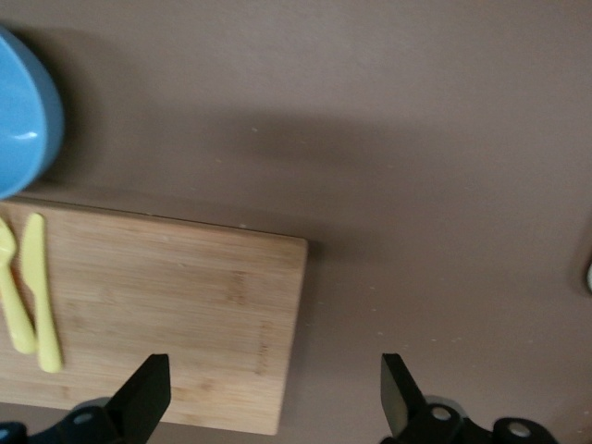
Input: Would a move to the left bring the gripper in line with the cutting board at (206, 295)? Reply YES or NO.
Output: YES.
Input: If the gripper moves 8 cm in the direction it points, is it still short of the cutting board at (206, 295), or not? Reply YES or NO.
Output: YES.
